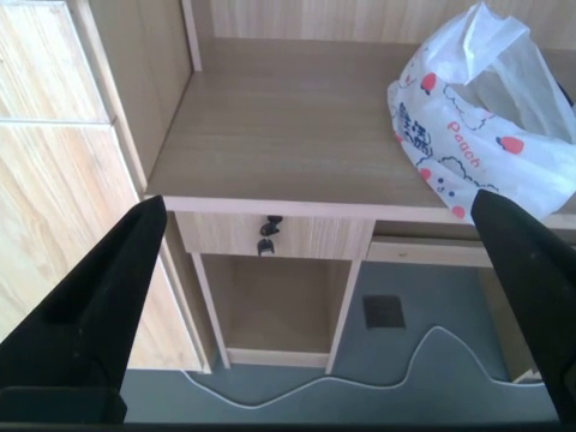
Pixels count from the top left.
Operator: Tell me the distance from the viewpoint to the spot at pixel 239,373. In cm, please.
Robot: ~99.6 cm
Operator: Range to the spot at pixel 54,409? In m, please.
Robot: ~0.063 m
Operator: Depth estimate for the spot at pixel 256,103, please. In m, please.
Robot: ~0.636 m
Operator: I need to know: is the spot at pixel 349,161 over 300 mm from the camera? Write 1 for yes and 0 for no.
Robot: 1
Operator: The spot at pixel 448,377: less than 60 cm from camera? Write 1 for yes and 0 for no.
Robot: 0
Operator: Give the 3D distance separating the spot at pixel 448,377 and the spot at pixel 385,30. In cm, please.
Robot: ~83.6 cm
